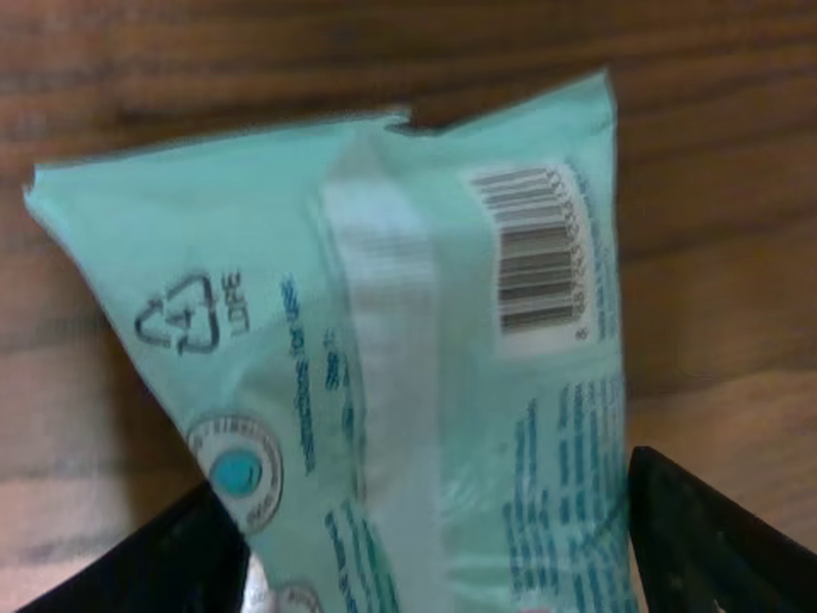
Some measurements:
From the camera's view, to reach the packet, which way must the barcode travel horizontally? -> left
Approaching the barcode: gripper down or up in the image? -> up
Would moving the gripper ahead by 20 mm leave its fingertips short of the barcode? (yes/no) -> no
